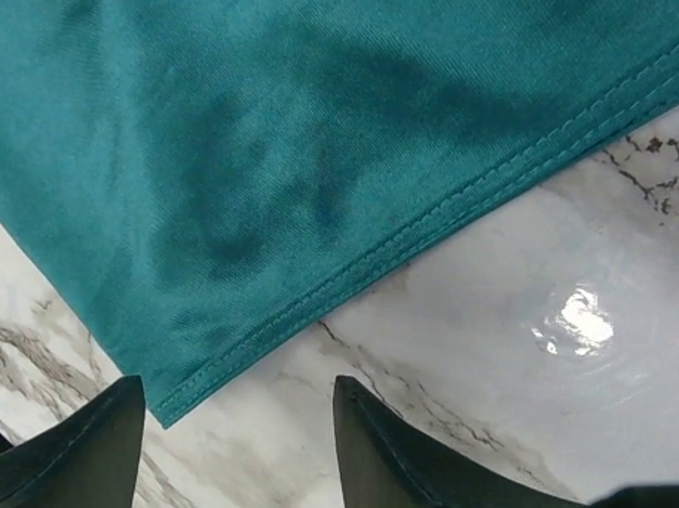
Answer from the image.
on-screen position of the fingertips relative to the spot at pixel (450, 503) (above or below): above
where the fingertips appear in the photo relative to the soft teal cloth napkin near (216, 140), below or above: below
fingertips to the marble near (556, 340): 8 cm
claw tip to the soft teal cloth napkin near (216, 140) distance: 7 cm
